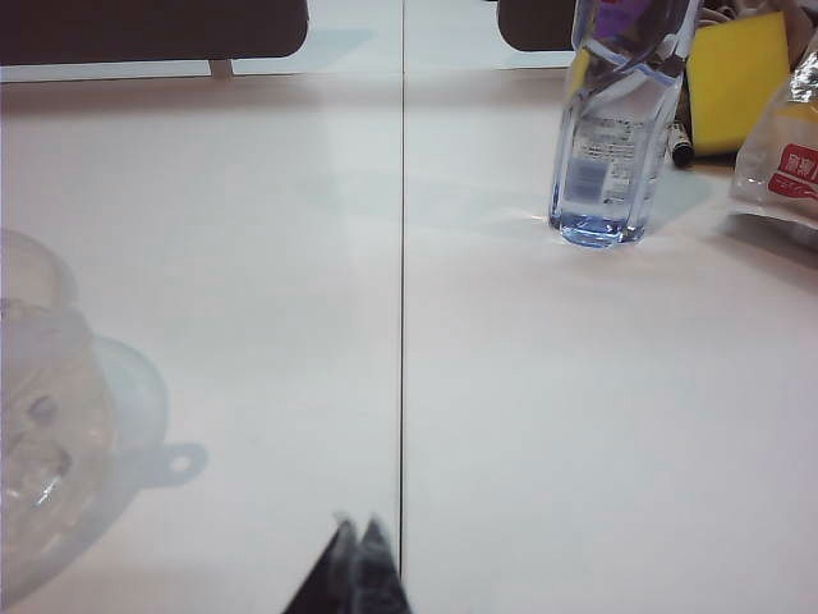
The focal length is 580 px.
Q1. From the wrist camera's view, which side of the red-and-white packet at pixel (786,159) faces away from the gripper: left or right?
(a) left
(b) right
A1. b

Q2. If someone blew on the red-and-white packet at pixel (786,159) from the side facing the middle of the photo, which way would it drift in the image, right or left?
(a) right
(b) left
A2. a

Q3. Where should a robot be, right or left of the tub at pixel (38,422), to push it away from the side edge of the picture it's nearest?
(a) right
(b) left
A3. b

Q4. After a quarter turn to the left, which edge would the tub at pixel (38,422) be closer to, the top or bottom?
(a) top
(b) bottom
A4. b

